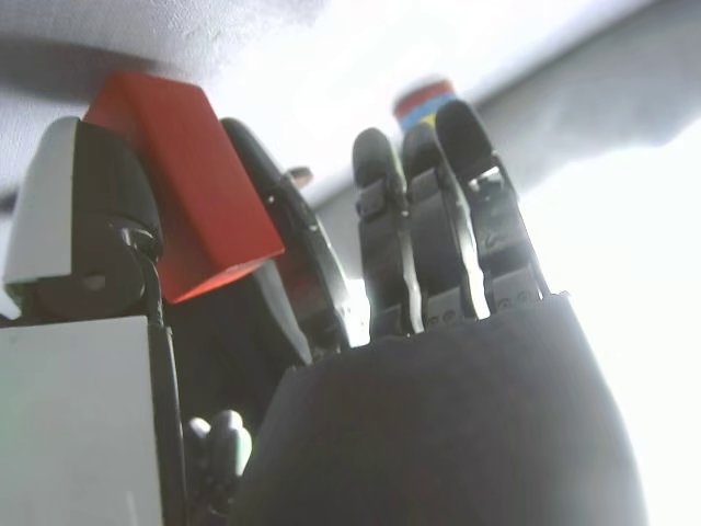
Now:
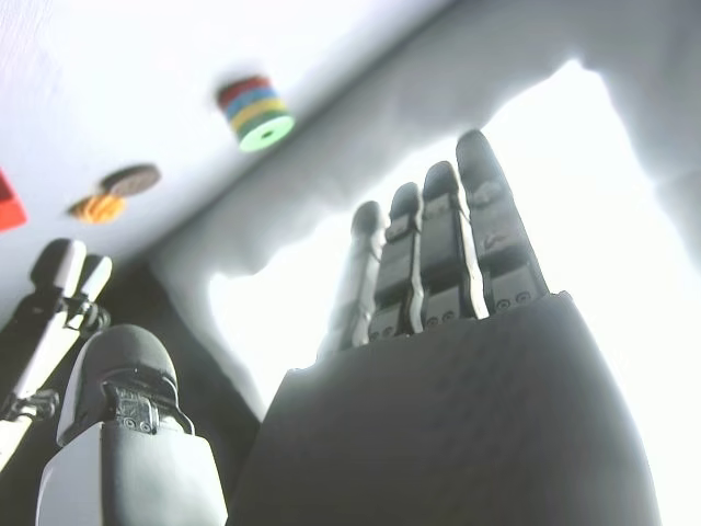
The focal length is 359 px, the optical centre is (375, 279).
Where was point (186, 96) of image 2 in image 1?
[378, 100]
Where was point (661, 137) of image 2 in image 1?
out of view
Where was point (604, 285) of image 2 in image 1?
out of view
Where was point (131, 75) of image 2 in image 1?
[355, 75]
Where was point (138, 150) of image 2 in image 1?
[306, 153]
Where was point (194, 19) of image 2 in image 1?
[447, 15]
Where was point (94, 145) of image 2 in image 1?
[279, 147]
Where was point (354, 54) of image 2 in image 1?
[532, 57]
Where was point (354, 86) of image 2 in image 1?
[509, 90]
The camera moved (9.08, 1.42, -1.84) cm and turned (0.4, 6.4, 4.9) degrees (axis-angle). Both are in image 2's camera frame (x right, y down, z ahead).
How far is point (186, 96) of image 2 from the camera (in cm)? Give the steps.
In image 1: (378, 100)
Lens distortion: small
Corrected for the turn = (378, 100) rotated by (-0.4, -6.4, -4.9) degrees = (323, 104)
Shift in x = 323 - 186 = 137 px
Pixels from centre = 323 - 375 = -52 px
Depth = (focal length × move right - pixels from centre × move ahead) / shift = (359 × 9.08 - (-52) × (-1.84)) / 137 = (3259.72 - 95.68) / 137 = 3164.04 / 137 = 23.1 cm
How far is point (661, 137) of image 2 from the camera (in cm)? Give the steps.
In image 1: out of view, so can't triangulate
Depth by eye ≈ 28.0 cm
